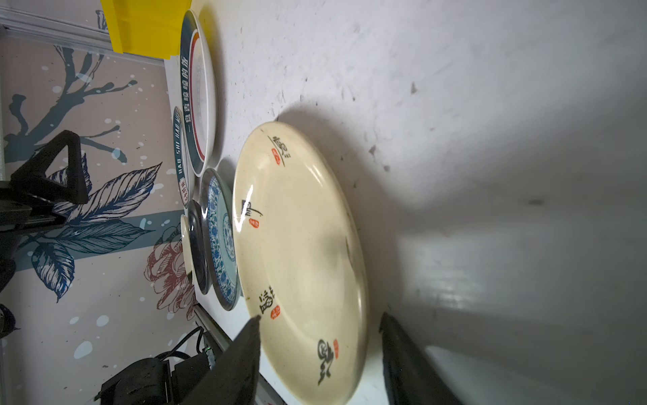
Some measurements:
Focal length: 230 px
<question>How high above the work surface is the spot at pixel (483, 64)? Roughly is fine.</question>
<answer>Relative to the work surface, the height of the spot at pixel (483, 64) is 0 millimetres.</answer>
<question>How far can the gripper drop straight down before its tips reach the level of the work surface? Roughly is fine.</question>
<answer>The tool tip's height over the work surface is 24 millimetres.</answer>
